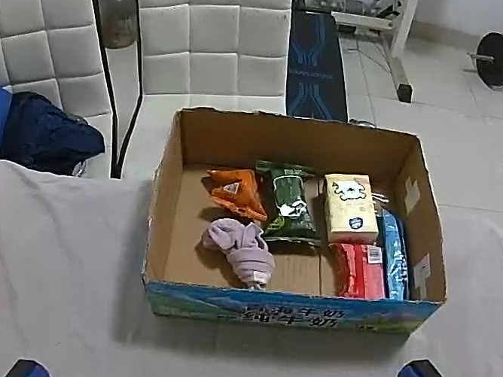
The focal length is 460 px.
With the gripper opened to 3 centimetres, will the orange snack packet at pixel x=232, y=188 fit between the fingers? no
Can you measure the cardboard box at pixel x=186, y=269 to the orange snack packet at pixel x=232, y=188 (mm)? Around 120 millimetres, point to point.
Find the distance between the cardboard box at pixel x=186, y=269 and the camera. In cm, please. Around 59.0 centimetres.
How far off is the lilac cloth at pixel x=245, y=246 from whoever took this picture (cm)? It's 56.2 centimetres away.
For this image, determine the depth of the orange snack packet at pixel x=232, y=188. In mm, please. 599 millimetres.
